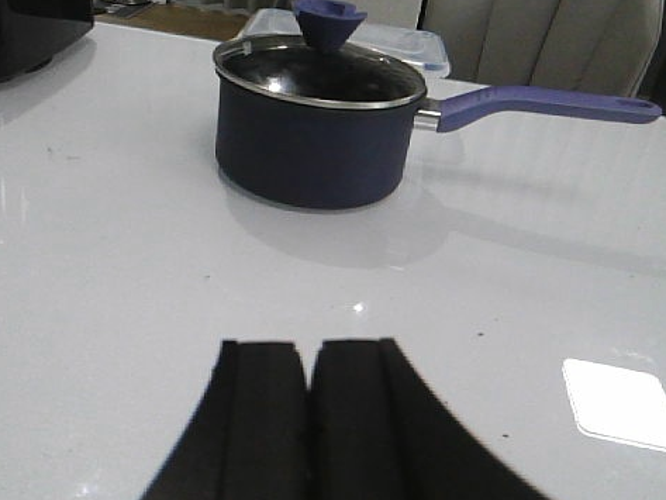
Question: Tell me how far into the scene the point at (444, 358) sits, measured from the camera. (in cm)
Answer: 41.0 centimeters

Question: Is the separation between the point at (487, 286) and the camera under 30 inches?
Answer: yes

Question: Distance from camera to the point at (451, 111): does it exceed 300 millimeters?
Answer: yes

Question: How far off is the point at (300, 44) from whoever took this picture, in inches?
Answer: 22.6 inches

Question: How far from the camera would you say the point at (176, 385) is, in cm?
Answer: 35.6 centimeters

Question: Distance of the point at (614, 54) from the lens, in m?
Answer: 1.434 meters

